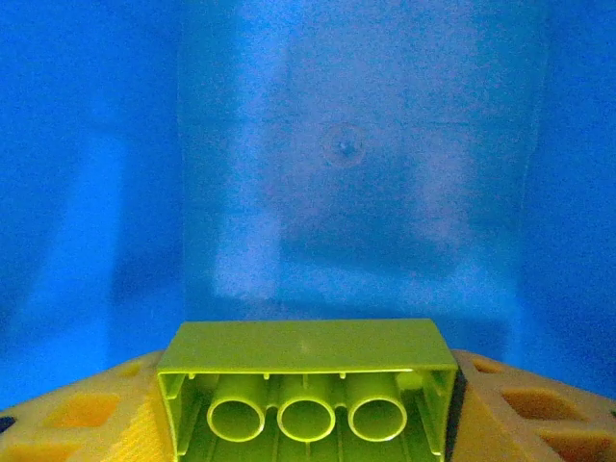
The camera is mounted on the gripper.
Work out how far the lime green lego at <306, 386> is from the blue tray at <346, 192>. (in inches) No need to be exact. 3 in
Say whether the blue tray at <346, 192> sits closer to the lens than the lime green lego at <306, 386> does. no
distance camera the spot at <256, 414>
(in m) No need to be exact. 0.09 m
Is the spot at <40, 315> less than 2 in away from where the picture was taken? no
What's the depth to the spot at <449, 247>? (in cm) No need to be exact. 13 cm
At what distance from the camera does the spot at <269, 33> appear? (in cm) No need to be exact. 13 cm
